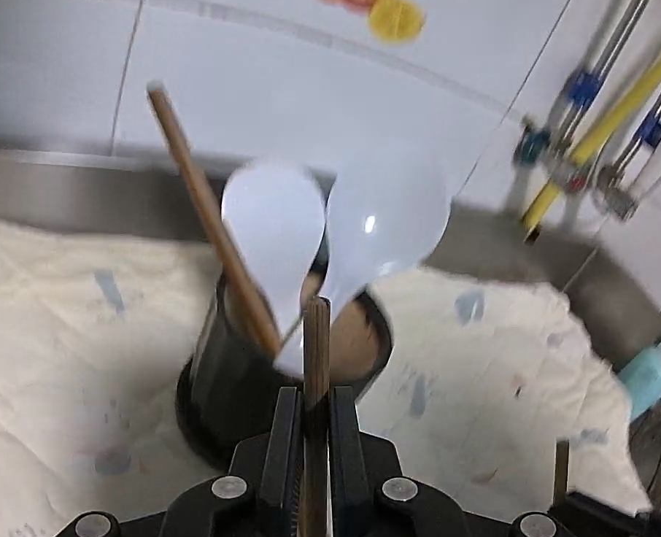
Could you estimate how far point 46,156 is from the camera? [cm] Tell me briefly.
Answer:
Estimated at 24.6 centimetres.
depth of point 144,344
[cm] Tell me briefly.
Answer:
About 30.7 centimetres from the camera.
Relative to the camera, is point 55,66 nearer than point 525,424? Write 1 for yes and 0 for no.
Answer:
1
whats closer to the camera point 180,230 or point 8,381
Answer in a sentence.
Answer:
Point 8,381 is in front.
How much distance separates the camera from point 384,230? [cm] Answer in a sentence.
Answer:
It's roughly 27.2 centimetres from the lens.
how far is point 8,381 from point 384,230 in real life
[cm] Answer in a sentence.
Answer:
They're about 26.5 centimetres apart.
